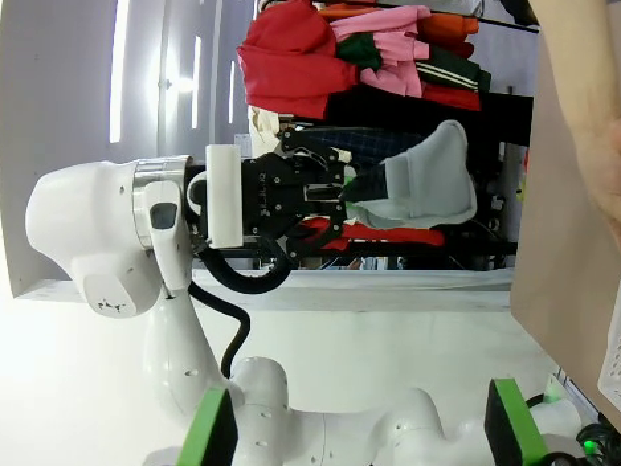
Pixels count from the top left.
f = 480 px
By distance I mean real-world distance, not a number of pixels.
**What's the distance between pixel (360,448) and pixel (521,318)?**
404 mm

**What's the distance between pixel (514,220) and pixel (125,249)?**
2757 mm

**What's the distance between pixel (532,289) and pixel (487,229)?**
2229 mm

**Do you think pixel (487,229) or pixel (360,448) is closer to the camera?**
Pixel (360,448)

**pixel (395,162) vs pixel (514,220), which is further away**
Pixel (514,220)

**How much distance separates the camera from pixel (521,318)?**
880 mm

**Quick one: depth of pixel (125,249)?**
432 mm

**At what distance from the camera does pixel (532,289) appear?**
838 mm

